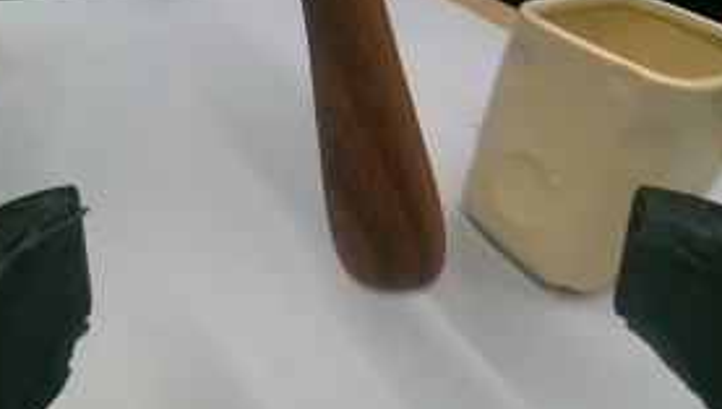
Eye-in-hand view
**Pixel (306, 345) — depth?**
226mm.

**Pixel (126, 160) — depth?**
297mm.

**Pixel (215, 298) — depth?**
236mm.

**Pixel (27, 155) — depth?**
288mm.

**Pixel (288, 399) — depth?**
207mm.

